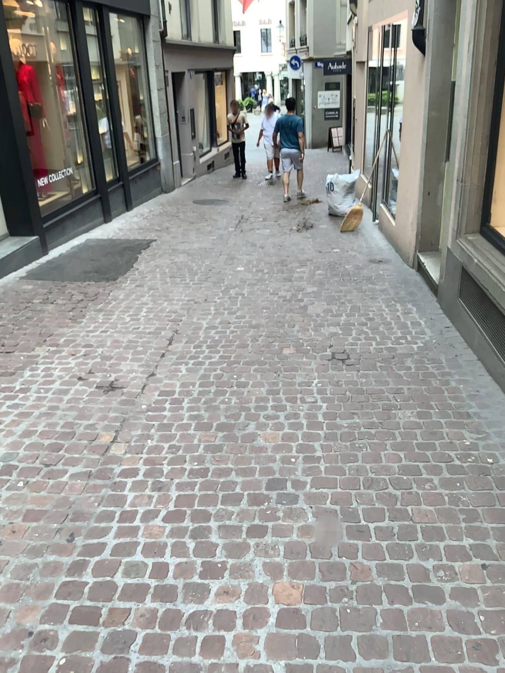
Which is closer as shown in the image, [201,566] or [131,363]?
[201,566]

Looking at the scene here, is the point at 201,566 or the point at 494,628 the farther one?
the point at 201,566

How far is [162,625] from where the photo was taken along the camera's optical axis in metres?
1.98

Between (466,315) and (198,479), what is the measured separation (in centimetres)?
213

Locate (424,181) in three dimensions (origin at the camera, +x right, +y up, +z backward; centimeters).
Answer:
(142, 128, -490)

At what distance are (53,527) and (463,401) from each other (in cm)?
220

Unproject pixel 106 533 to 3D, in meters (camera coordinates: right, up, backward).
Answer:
(-0.59, -0.80, -2.43)

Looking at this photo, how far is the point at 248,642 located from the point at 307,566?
382mm

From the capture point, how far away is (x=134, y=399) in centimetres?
356

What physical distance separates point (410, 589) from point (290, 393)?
1.62 meters

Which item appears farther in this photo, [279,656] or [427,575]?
[427,575]

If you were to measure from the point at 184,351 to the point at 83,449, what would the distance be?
1340 mm

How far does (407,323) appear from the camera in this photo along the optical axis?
15.0 ft

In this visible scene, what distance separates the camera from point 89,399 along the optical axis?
3.58 m

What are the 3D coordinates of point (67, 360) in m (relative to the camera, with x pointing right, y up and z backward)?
(-1.28, -0.16, -4.15)

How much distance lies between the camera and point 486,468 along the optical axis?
267cm

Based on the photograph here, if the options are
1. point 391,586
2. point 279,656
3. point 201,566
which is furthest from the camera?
point 201,566

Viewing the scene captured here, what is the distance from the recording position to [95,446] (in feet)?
10.1

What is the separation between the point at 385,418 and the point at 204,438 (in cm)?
97

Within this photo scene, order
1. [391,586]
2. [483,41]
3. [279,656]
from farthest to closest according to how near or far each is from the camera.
1. [483,41]
2. [391,586]
3. [279,656]

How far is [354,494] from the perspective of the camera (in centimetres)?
257

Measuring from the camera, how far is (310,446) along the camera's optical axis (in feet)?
9.76

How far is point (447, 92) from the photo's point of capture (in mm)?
4379
